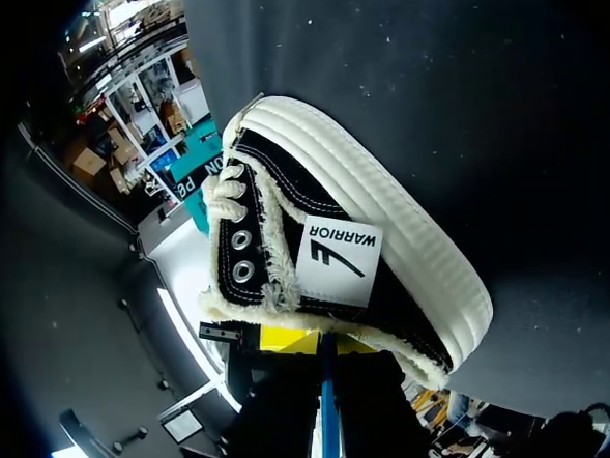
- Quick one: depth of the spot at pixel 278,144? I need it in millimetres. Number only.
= 122
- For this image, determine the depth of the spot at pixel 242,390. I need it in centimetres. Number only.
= 17.9
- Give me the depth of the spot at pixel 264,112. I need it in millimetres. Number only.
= 131
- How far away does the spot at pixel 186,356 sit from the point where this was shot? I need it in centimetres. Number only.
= 231.3
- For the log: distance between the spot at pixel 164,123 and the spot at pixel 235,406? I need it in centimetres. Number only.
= 345.0
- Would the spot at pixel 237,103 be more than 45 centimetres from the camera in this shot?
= No.
